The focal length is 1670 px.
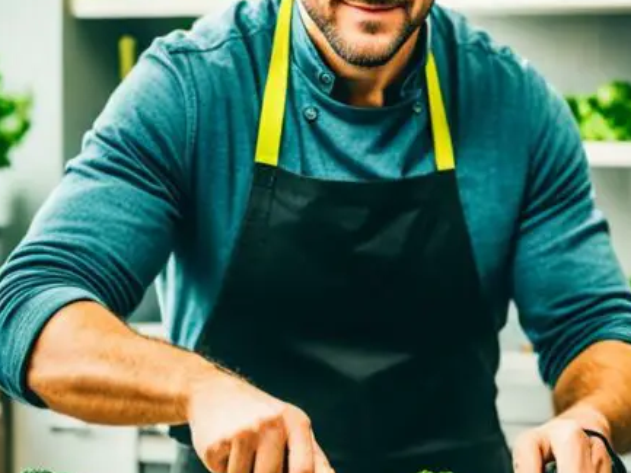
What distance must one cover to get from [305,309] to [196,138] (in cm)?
29

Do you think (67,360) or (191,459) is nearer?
(67,360)

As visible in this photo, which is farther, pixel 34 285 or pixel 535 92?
pixel 535 92

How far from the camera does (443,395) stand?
8.13 feet

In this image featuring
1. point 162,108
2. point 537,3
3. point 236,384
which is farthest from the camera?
point 537,3

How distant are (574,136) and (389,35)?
0.45m

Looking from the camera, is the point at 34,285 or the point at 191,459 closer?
the point at 34,285

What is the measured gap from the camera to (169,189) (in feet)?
7.73

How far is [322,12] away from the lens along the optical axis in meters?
2.25

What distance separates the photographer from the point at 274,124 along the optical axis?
2.43 metres

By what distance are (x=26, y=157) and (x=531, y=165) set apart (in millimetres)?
2230

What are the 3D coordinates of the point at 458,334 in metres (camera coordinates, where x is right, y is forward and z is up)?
(0.21, 2.49, -0.15)

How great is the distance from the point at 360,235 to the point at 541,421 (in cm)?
116

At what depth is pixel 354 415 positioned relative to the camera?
2.44m

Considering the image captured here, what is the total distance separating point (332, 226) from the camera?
2447 millimetres

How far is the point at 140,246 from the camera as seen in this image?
2232mm

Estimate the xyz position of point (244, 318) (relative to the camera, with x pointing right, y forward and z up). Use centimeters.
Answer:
(-10, 244, -12)

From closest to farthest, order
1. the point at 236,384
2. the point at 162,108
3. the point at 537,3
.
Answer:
the point at 236,384 → the point at 162,108 → the point at 537,3

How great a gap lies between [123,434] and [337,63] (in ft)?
5.54

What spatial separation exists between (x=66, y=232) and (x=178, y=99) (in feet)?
1.07

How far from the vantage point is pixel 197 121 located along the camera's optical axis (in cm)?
240

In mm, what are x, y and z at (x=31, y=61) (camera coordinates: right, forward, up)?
(-736, 4433, 455)

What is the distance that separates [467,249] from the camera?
2.47 meters
